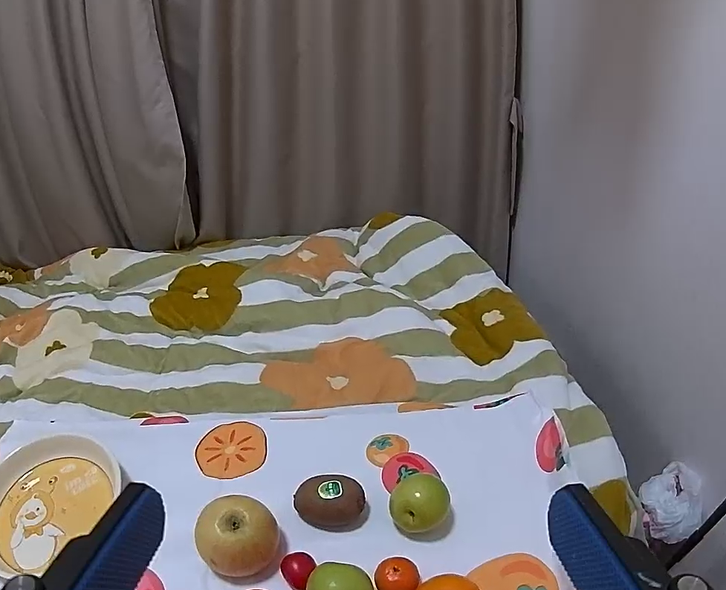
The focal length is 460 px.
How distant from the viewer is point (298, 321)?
96.2 centimetres

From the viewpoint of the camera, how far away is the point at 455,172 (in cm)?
145.5

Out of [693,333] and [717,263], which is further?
[693,333]

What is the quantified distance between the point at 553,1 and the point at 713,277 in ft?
2.86

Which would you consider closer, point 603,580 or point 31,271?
point 603,580

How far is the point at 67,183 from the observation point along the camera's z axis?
4.033 ft

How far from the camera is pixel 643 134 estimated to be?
78.3 cm

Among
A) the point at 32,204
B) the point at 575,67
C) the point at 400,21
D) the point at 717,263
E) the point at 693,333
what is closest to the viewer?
the point at 717,263

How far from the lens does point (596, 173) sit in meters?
0.98

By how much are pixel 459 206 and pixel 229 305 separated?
0.88m

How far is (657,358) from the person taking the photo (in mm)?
797

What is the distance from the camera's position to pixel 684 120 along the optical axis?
655 mm

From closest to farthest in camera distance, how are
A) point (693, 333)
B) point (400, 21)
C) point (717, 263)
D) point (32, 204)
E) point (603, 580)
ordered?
point (603, 580) < point (717, 263) < point (693, 333) < point (400, 21) < point (32, 204)

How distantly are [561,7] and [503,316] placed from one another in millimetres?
871

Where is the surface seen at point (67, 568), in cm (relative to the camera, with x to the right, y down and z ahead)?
(-6.0, 5.3, 6.5)

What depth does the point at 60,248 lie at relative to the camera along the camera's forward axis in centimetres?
139.8

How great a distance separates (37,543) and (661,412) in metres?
1.06

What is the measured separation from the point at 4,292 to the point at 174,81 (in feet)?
2.80

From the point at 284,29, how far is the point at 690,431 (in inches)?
56.46

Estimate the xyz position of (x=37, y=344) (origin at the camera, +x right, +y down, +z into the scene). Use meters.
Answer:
(-0.820, 0.097, 0.932)

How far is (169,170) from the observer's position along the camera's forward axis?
118.5 cm

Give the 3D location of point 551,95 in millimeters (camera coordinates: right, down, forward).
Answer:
(531, -582, 1133)

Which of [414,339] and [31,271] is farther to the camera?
[31,271]
